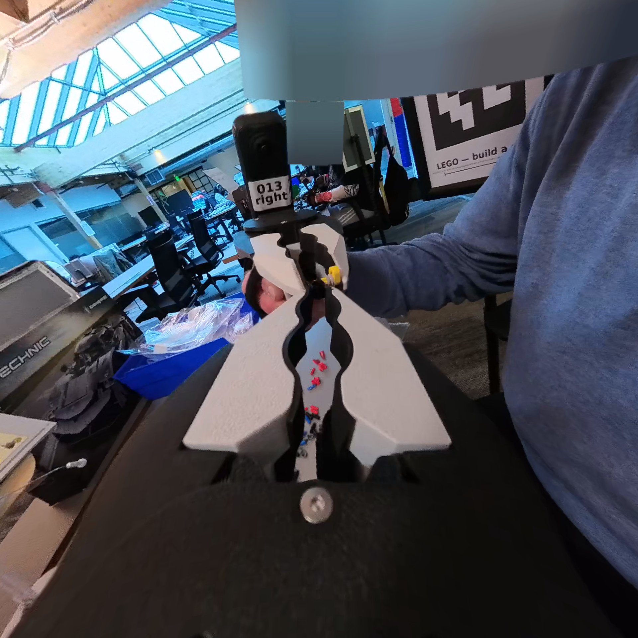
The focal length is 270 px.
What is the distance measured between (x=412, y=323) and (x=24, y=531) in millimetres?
1667

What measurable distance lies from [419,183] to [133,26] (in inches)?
270.94

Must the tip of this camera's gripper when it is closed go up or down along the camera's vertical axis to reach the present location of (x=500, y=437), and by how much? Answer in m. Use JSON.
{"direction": "down", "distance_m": 0.044}

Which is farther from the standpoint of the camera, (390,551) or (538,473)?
(538,473)

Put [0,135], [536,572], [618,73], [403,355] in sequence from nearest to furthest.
[536,572] < [403,355] < [618,73] < [0,135]

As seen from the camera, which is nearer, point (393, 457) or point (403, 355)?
point (393, 457)

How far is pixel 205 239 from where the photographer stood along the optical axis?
11.011ft

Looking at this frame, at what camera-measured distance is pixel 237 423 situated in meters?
0.068

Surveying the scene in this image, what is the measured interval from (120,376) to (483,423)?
2.407 feet

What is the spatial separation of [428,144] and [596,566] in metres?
0.652

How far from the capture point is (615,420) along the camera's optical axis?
20.6cm

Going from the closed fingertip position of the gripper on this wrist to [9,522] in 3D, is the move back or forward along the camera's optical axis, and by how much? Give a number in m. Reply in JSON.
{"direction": "forward", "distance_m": 0.565}

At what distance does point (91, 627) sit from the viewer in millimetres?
37

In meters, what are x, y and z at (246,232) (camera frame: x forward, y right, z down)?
(0.242, -0.066, -0.078)

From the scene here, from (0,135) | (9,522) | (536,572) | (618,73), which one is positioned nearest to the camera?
(536,572)

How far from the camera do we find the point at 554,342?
249 mm

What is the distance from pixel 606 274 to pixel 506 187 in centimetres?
15.2

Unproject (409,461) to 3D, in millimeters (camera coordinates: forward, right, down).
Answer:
(60, 20, 32)

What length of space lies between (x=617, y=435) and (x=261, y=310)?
297 mm

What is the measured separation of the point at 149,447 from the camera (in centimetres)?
6.2

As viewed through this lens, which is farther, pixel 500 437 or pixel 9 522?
pixel 9 522

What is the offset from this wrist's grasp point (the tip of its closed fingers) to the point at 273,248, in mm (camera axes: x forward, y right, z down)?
(42, -33, -36)

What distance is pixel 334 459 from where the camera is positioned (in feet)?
1.046

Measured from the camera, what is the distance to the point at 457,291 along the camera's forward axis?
394 millimetres

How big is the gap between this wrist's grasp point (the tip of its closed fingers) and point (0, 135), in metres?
7.187

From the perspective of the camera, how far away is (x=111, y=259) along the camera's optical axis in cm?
468.8

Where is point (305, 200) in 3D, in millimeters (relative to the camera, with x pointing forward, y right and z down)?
(2022, -102, -892)
